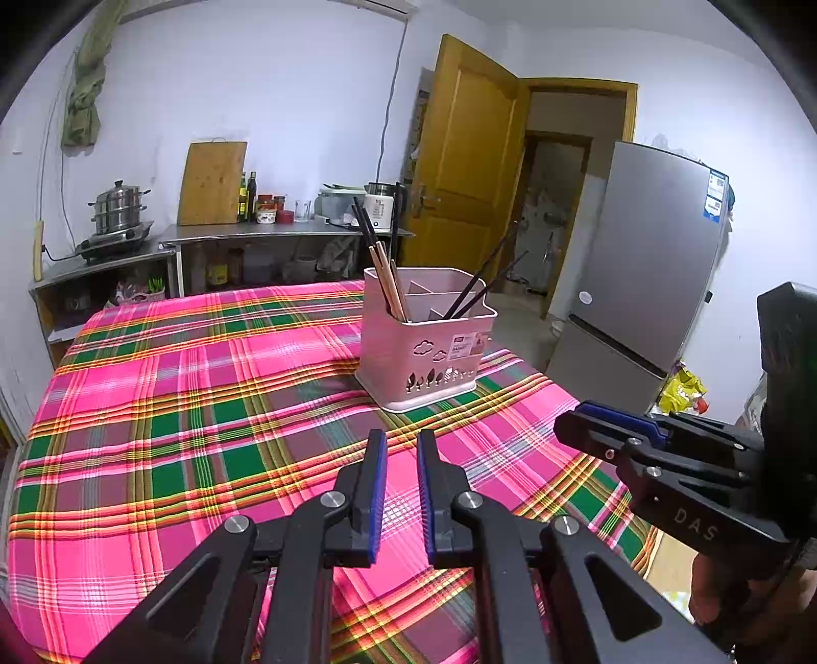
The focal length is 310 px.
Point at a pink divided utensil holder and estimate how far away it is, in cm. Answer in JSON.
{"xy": [418, 362], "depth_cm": 33.9}
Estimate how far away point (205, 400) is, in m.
0.307
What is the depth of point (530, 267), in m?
3.642
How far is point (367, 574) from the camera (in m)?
0.189
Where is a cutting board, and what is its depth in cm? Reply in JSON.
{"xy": [208, 199], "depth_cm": 117.5}
